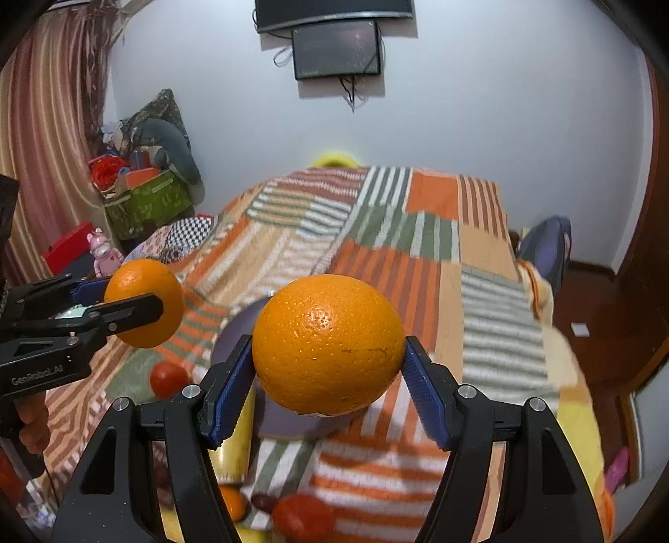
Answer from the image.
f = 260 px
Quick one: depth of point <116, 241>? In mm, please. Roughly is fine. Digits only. 1260
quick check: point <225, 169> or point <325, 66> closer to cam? point <325, 66>
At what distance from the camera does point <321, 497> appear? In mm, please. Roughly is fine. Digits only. 151
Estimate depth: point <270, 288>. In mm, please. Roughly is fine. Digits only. 363
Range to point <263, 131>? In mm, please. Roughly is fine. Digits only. 1194
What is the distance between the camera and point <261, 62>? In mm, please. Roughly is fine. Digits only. 944
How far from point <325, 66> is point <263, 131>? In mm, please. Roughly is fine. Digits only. 492
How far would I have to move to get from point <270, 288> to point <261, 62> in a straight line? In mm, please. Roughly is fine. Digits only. 1271
